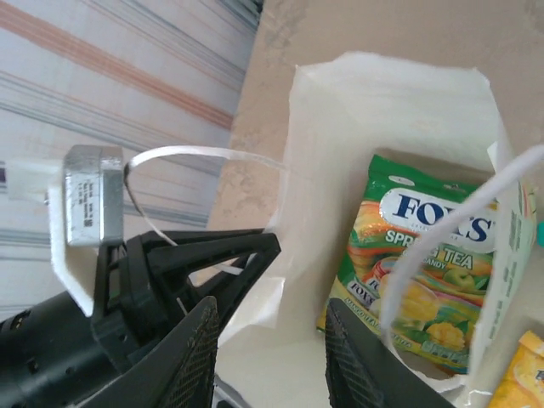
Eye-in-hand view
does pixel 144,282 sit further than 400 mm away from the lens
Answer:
No
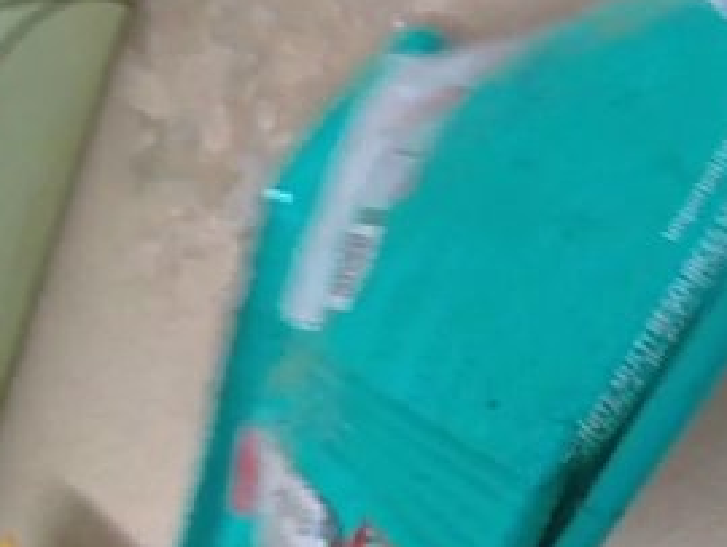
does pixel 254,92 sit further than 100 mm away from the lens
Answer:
Yes
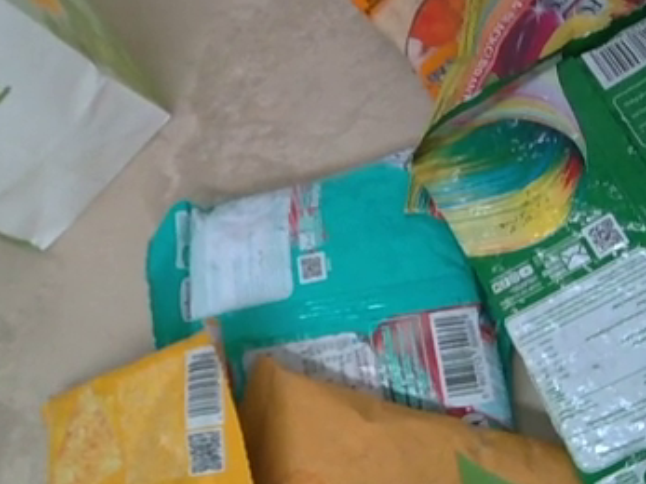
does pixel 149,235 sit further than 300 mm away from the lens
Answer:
Yes
